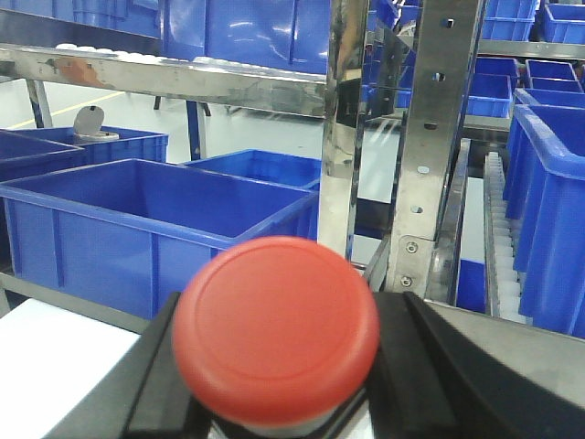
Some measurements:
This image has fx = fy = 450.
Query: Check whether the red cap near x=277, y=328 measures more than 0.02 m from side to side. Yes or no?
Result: yes
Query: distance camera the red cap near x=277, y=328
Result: Depth: 8.1 cm.
